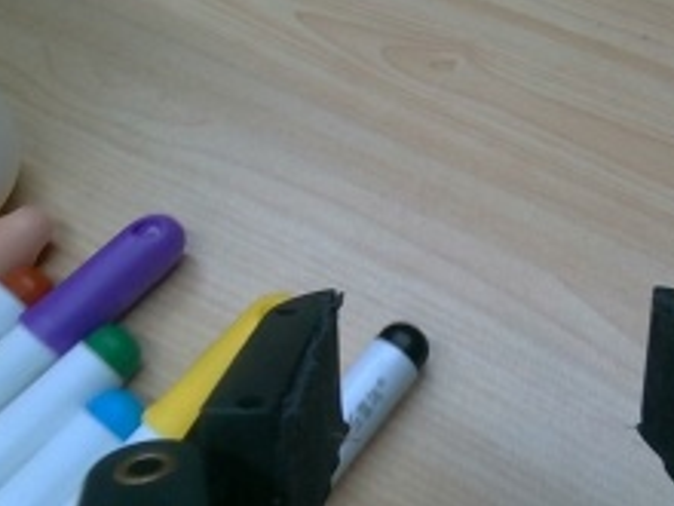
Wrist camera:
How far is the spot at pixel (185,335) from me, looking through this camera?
The spot at pixel (185,335) sits about 19.1 centimetres away.
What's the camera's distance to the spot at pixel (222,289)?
The spot at pixel (222,289) sits about 19.8 centimetres away.
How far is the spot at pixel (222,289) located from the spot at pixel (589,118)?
~13.2 centimetres
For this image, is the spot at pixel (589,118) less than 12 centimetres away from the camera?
No.
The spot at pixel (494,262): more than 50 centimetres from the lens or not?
No.
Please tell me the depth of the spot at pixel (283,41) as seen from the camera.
The depth is 25.5 centimetres.
